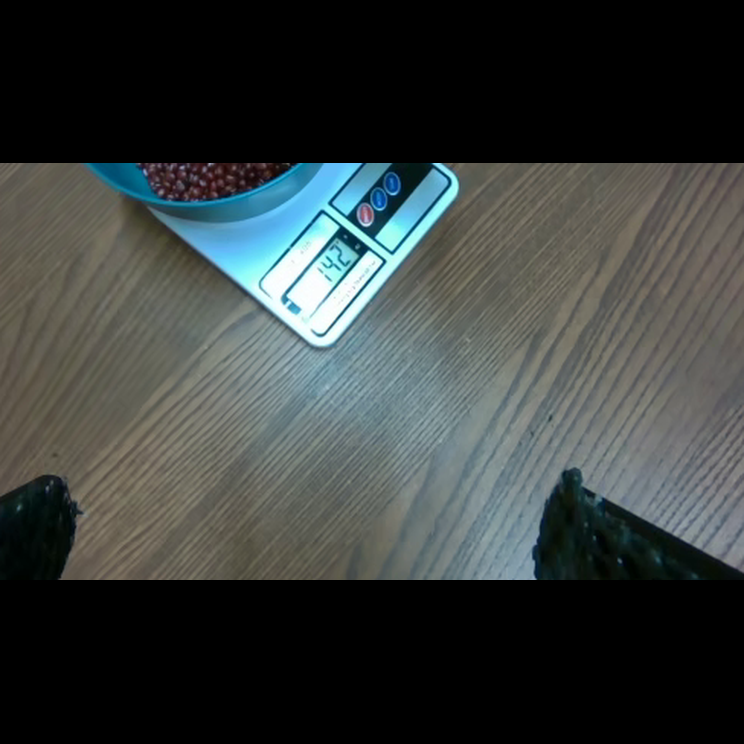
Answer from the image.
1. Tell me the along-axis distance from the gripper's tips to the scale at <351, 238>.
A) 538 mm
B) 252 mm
B
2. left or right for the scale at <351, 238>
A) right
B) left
A
